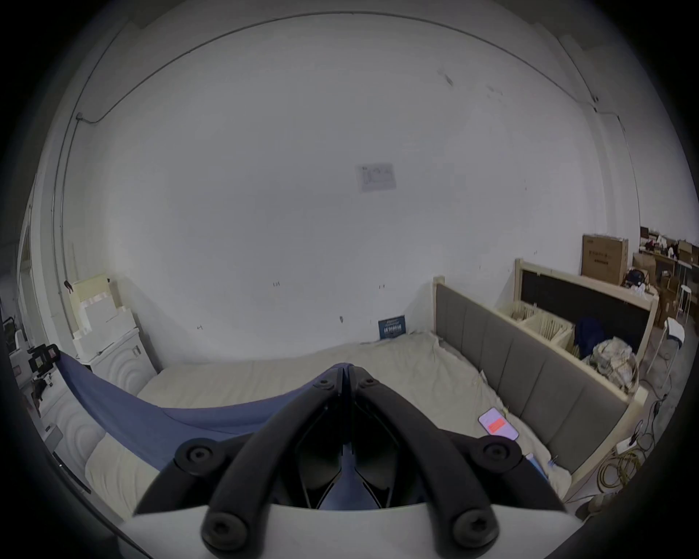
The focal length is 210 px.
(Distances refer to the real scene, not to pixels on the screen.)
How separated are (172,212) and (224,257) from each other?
52.3 cm

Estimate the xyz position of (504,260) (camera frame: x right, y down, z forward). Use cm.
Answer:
(117.5, -15.3, 129.1)

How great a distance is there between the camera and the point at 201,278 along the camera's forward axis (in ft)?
3.593

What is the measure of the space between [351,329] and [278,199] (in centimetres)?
88.0

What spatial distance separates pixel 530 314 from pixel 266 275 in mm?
1948

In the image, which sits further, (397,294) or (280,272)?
(397,294)

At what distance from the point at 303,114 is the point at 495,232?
149.5cm

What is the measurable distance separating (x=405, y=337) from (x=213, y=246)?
1.300 meters

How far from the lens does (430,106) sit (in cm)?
98.7

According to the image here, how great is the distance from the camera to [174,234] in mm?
1010

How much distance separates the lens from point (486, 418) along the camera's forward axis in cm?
51.9

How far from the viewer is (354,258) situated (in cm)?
117.2

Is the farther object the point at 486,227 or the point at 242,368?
the point at 486,227

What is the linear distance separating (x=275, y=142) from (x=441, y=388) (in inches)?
59.18

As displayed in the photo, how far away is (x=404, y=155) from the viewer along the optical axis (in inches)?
41.93

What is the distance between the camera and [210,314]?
114.8 cm

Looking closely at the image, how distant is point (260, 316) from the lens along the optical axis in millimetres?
1184

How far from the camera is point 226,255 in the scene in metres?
1.088

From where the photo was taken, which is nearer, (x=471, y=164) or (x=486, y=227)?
(x=471, y=164)

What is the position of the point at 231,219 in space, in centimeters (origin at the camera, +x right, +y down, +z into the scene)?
(-68.5, -34.9, 104.7)

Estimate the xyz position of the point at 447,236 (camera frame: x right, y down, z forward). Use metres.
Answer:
(0.623, -0.275, 1.202)
